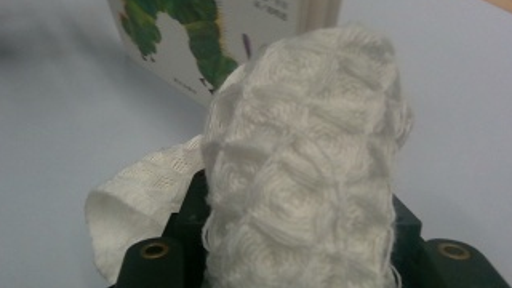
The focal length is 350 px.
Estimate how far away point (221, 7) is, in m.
0.189
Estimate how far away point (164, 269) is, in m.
0.066
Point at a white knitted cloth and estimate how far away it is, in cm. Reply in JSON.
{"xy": [309, 124], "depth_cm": 7.3}
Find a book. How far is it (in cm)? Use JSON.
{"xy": [196, 24], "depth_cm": 21.4}
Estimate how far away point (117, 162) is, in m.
0.244
